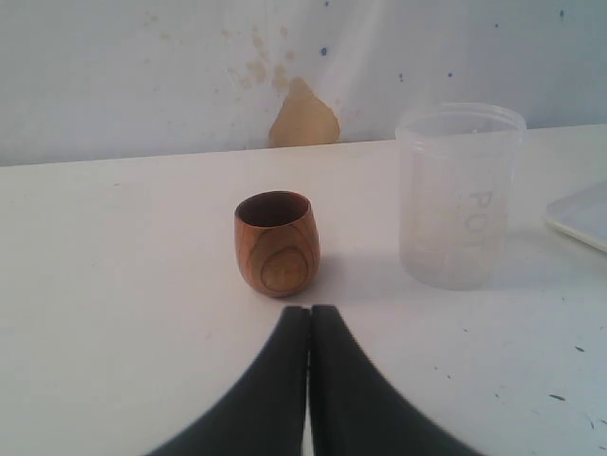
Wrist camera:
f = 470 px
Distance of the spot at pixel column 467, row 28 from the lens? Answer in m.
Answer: Approximately 0.663 m
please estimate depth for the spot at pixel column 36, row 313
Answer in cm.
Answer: Approximately 41.3 cm
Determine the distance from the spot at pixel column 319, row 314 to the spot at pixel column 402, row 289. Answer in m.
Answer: Approximately 0.313 m
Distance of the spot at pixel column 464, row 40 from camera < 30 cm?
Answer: Nope
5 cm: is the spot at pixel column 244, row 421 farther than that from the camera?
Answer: Yep
